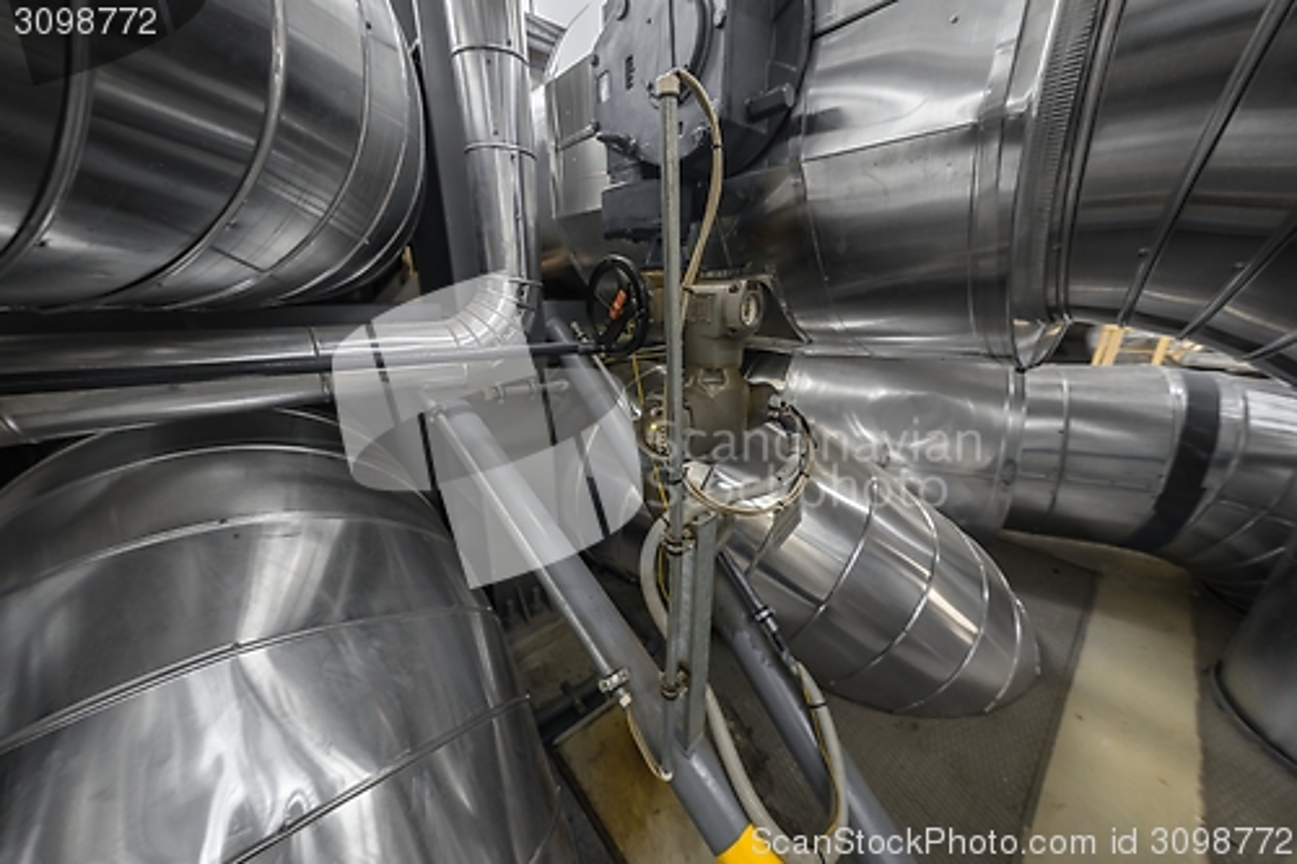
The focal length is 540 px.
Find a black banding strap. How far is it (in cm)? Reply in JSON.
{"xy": [1184, 468], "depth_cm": 222.6}
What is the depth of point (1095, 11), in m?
0.805
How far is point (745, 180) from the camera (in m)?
1.159
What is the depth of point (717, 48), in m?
1.043
